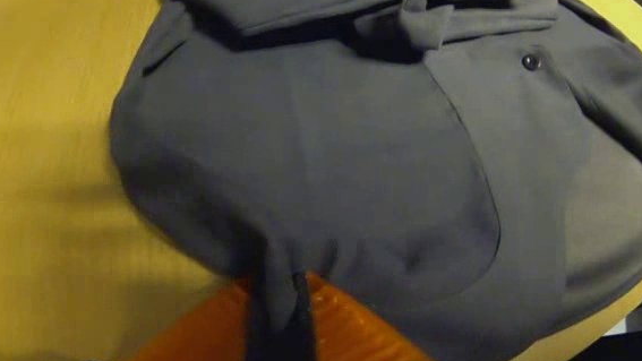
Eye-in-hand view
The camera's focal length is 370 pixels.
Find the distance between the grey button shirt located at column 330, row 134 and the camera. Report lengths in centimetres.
Looks like 18.3 cm.

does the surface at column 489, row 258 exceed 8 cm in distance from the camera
yes

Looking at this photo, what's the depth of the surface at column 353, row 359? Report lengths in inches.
Maybe 3.5 in.

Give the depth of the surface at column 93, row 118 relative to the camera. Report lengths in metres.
The surface at column 93, row 118 sits about 0.180 m away.

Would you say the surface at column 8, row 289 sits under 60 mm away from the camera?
no

